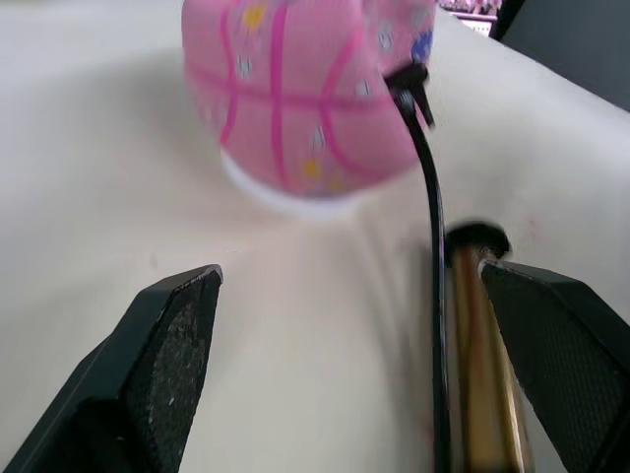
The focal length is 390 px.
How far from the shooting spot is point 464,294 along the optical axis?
0.700 ft

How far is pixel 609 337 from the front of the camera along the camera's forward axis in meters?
0.063

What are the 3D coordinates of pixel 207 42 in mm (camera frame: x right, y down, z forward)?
(-53, -95, 189)

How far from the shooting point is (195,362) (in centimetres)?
8.0

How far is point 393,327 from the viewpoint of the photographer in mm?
212

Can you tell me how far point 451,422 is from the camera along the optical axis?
0.569ft

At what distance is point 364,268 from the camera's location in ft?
0.786

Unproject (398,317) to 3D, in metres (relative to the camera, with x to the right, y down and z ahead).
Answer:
(0.047, 0.046, 0.218)

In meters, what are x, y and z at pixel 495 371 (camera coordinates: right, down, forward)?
(0.084, 0.064, 0.179)

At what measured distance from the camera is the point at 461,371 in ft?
0.608

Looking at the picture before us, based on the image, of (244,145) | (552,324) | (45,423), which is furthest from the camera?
(244,145)

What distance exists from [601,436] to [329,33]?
15.6cm

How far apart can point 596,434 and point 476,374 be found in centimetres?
12.5

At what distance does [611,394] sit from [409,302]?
16.9 centimetres

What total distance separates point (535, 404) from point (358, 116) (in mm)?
143

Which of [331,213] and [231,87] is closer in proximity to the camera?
[231,87]

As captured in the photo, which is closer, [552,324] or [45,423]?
[45,423]

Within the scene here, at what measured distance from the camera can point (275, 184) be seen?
24.0 centimetres

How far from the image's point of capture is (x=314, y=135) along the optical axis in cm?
19.5

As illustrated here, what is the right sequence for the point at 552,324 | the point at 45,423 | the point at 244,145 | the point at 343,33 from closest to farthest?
1. the point at 45,423
2. the point at 552,324
3. the point at 343,33
4. the point at 244,145

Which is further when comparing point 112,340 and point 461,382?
point 461,382

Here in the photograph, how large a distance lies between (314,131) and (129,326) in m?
0.147
